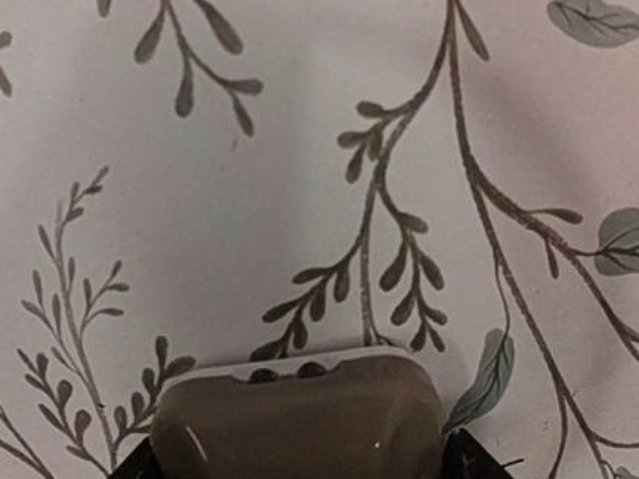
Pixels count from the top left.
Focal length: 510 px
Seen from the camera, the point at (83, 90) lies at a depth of 7 centimeters.
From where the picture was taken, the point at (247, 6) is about 7 centimeters away.
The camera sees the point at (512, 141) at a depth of 8 centimeters.
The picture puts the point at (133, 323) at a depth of 9 centimeters.
